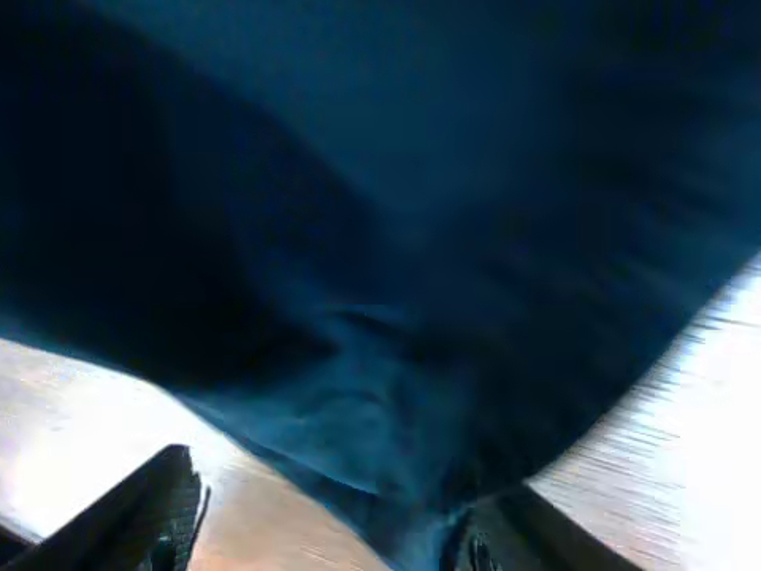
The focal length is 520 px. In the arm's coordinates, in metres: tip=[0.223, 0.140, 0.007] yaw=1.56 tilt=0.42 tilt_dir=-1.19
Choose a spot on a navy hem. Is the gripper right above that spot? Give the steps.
Navy hem: at (373, 398)
Where the gripper would land: (353, 404)
Gap right in the picture ≈ 0.004 m
Gap up in the picture ≈ 0.003 m
Picture right, in the arm's axes = (cos(yaw), sin(yaw)) = (cos(1.56), sin(1.56)) = (0.011, 1.000)
Picture up, in the arm's axes = (-sin(yaw), cos(yaw)) = (-1.000, 0.011)
Move = gap right × picture right + gap up × picture up = 0.004 × (0.011, 1.000) + 0.003 × (-1.000, 0.011) = (-0.003, 0.004) m
New position = tip + move = (0.223, 0.140) + (-0.003, 0.004) = (0.220, 0.144) m
Length of the move = √((-0.003)² + 0.004²) = 0.005 m
Lined up (within 0.02 m)? 0.005 < 0.02, so yes
